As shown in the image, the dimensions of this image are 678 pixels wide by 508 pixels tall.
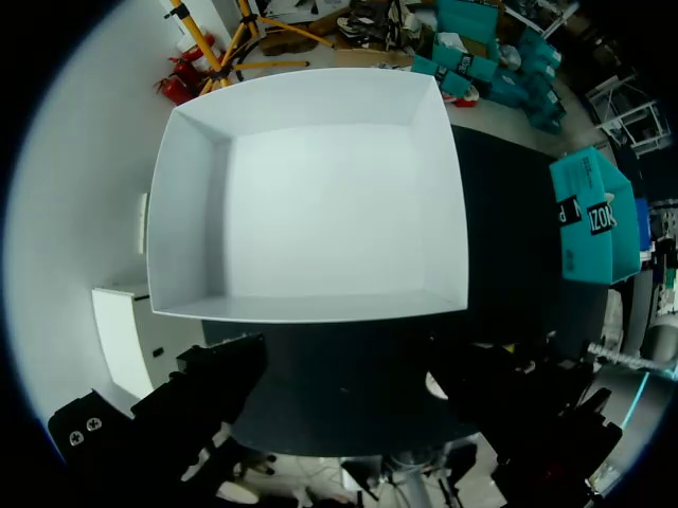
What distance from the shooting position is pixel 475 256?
34.7cm

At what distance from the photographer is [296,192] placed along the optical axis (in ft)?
1.121

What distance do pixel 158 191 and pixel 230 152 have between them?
0.560 feet

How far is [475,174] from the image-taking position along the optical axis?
1.135 ft

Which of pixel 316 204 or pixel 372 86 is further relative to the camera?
pixel 316 204

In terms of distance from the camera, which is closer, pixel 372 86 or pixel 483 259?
pixel 372 86

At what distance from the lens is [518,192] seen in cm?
34.6

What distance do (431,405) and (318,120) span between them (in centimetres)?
56.5

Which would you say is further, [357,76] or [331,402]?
[331,402]

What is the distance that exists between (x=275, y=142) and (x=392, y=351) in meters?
0.412

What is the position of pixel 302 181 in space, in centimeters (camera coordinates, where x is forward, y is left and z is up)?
(34.1, 6.9, 12.7)

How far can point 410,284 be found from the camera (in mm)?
346

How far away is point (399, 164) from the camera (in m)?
0.341

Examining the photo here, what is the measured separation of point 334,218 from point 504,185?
0.346 metres

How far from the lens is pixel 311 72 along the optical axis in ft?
0.669

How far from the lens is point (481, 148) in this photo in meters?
0.345

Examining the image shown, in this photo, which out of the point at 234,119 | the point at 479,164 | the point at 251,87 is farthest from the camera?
the point at 479,164

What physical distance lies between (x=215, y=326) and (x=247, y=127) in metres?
0.361

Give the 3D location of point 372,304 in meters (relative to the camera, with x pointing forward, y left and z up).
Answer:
(0.270, -0.033, -0.054)

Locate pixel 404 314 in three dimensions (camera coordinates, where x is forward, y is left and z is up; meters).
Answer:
(0.210, -0.058, -0.053)

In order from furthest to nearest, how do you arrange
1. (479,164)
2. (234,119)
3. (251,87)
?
(479,164) → (234,119) → (251,87)

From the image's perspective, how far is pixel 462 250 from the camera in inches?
8.32

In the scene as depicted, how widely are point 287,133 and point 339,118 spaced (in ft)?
0.312
